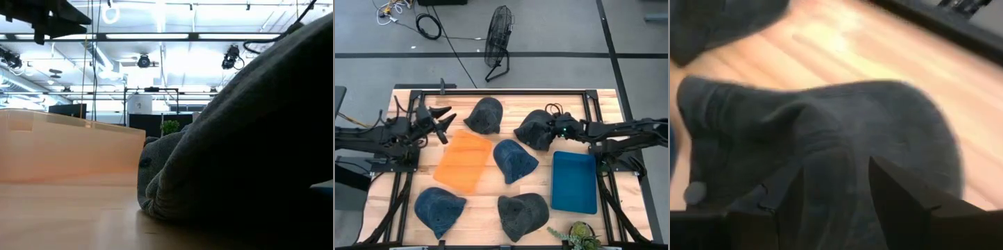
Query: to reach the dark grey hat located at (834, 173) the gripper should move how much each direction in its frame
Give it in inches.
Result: 0.0 to the left; 1.3 down; 1.7 forward
